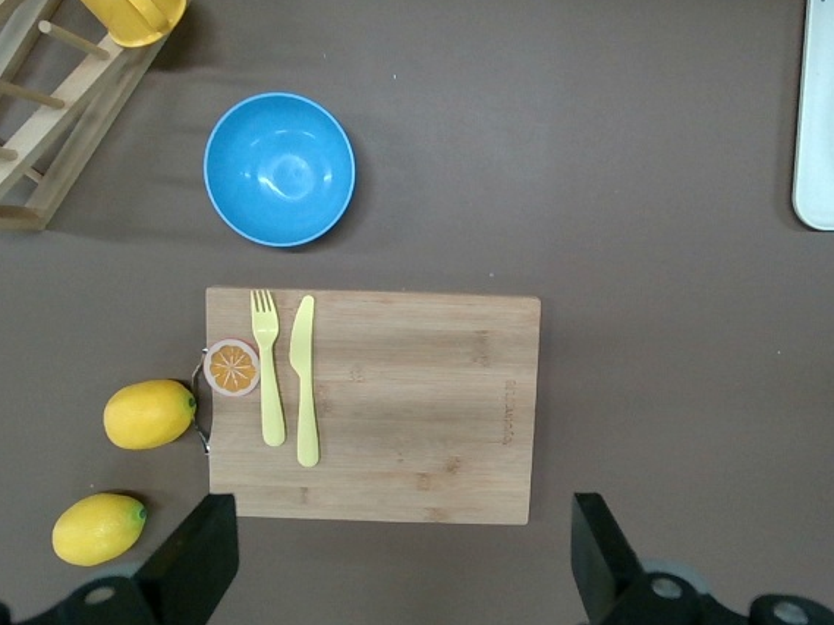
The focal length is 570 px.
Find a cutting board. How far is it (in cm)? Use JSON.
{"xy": [425, 379], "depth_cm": 56.8}
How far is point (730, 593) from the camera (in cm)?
60.6
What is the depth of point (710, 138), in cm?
55.3
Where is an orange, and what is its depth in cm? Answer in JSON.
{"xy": [229, 366], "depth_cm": 56.3}
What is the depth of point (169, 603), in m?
0.114
